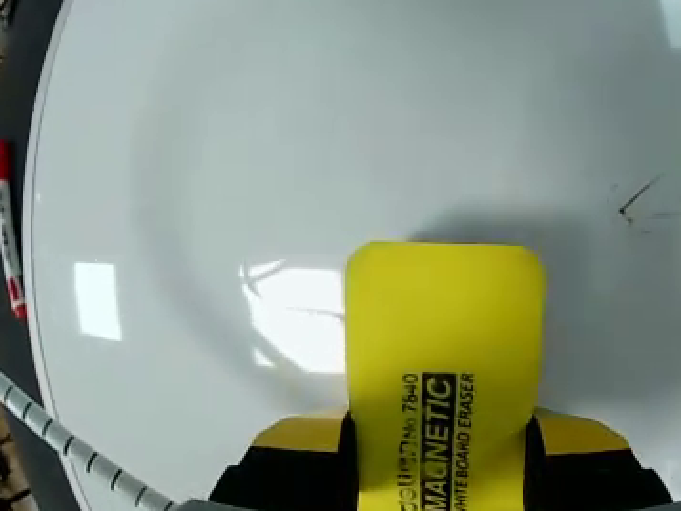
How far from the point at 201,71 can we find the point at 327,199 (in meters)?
0.089

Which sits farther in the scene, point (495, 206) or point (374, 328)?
point (495, 206)

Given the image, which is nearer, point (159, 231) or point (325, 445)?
point (325, 445)

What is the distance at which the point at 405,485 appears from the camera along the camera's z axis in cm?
9.1

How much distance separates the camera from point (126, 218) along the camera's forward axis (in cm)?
17.9

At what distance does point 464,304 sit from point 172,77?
6.59 inches

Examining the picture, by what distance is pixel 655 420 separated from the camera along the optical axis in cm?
10.8

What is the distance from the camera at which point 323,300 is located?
14.7 cm

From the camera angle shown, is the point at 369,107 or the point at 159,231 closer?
the point at 369,107

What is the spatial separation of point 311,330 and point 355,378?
5.7cm

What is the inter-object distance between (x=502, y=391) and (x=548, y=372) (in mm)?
51

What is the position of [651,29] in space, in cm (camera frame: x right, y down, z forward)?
(11.4, -8.9, 10.2)

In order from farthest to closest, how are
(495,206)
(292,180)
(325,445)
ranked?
(292,180), (495,206), (325,445)

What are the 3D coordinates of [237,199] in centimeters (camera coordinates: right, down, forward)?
(-4.2, -2.2, 15.7)

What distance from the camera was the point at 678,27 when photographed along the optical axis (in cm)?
9.7

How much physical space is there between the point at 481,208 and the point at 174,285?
5.21 inches

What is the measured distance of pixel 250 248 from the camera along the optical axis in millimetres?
156

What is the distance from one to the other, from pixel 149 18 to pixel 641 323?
0.894 feet

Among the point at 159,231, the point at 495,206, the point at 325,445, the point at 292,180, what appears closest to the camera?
the point at 325,445

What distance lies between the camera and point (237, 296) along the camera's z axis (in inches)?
6.25

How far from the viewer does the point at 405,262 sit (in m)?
0.092

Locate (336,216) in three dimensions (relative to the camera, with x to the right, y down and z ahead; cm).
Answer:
(-0.2, -1.4, 14.4)

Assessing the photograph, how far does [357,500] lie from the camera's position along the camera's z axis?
0.092 metres
